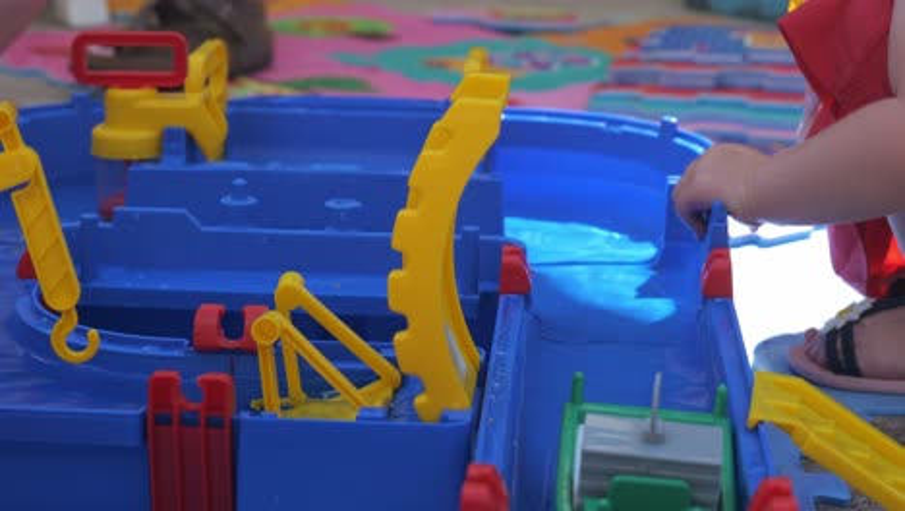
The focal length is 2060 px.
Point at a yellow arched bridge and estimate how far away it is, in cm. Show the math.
Location: (410, 283)
Opposite edges: (333, 415), (503, 74)
Span in pixels = √((503 - 333)² + (415 - 74)²) = 381 px
True span ≈ 22.0 cm
Distance = focal length × true span / span in pixels = 2060 × 22.0 / 381 = 119.0 cm
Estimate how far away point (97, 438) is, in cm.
122.8
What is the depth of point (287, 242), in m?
1.505
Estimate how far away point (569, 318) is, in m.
1.513
